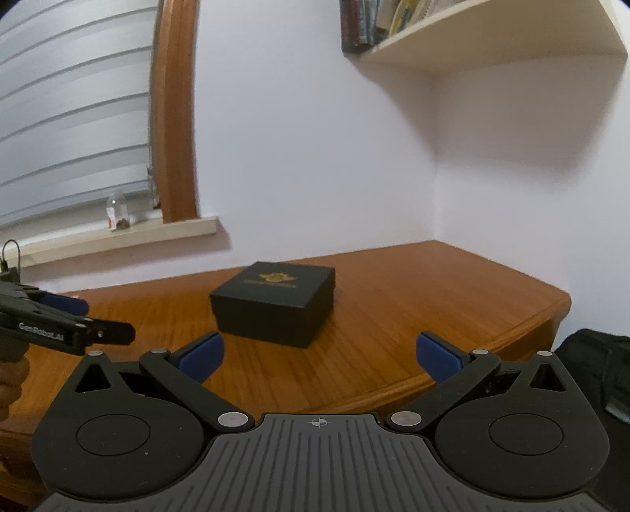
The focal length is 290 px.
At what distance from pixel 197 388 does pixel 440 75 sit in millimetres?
826

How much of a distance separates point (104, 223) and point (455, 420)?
2.364ft

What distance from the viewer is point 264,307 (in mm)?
330

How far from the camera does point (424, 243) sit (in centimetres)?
73.8

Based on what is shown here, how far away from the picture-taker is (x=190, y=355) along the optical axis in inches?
3.79

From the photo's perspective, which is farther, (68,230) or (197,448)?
(68,230)

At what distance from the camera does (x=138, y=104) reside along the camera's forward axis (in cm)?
48.8

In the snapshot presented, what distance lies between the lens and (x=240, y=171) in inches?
21.94

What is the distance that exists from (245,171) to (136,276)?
31.9 cm

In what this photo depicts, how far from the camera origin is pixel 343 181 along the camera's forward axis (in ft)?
2.097

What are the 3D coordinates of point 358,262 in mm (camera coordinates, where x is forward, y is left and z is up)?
(615, -80, -2)

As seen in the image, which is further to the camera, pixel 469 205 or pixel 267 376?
pixel 469 205

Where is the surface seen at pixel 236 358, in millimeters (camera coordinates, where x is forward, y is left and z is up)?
(316, 94, -111)

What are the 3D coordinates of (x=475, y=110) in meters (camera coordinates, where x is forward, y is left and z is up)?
(0.547, -0.359, 0.348)

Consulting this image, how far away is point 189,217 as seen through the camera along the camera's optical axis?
538 millimetres

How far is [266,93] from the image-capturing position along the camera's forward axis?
525mm

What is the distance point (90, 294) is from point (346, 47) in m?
0.763

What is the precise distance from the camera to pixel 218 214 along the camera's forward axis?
56.7cm

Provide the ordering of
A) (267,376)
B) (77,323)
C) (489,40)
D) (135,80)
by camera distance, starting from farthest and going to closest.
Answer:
(135,80), (489,40), (267,376), (77,323)

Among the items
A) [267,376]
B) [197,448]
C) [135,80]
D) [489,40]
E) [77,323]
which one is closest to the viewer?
[197,448]

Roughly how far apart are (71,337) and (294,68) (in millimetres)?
610

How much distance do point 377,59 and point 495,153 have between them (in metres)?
0.338
